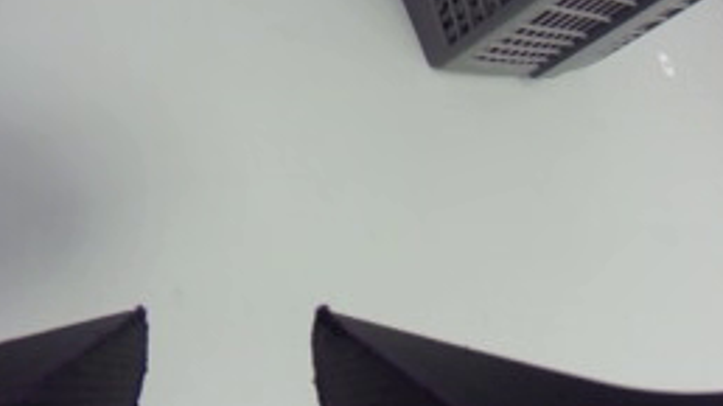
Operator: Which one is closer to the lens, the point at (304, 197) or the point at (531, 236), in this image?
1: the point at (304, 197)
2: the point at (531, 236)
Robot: 1
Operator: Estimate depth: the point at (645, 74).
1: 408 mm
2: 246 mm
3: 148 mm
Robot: 1
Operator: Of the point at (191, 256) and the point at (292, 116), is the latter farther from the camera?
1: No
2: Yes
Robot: 2
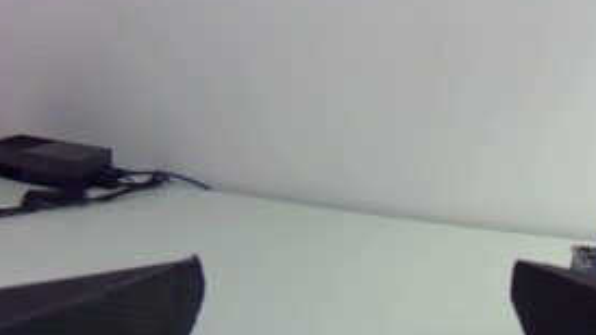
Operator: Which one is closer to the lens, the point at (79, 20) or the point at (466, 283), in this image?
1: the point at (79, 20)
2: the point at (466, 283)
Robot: 2
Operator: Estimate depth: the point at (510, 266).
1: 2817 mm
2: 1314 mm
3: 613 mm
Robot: 3
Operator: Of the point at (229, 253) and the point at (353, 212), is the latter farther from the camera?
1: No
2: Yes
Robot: 2
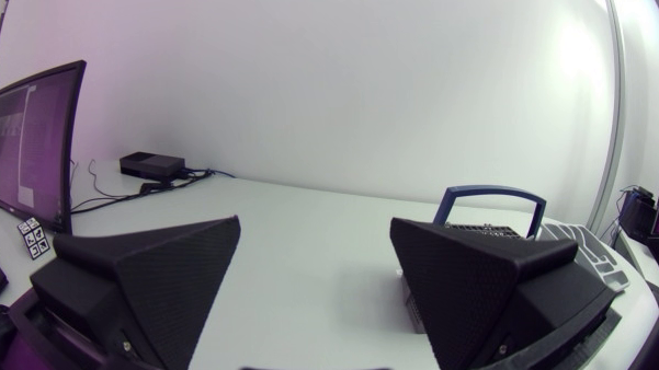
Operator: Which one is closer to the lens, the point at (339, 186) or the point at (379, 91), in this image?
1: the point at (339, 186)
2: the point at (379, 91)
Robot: 2
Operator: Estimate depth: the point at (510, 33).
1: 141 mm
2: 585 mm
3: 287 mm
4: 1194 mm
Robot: 2
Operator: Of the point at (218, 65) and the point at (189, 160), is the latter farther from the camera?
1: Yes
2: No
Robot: 1
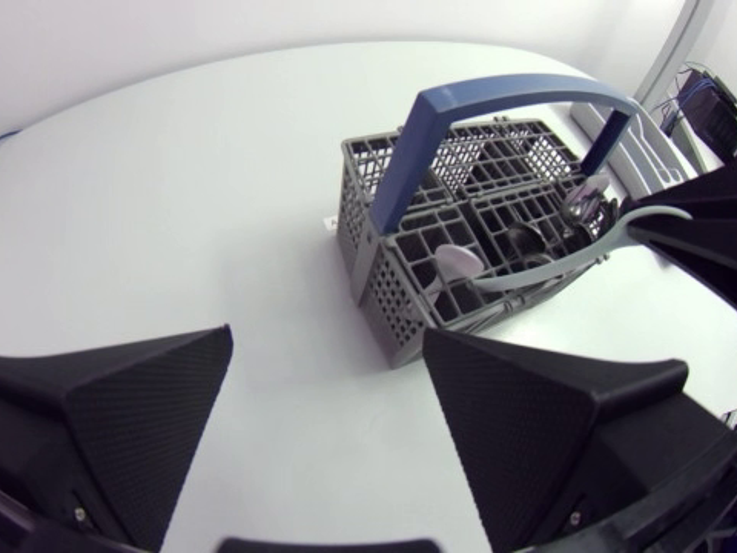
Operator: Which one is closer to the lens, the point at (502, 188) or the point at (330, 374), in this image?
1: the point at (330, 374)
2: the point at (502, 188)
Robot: 2
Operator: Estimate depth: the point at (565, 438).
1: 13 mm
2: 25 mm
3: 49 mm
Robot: 3
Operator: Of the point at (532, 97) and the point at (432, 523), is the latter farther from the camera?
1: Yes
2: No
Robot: 1
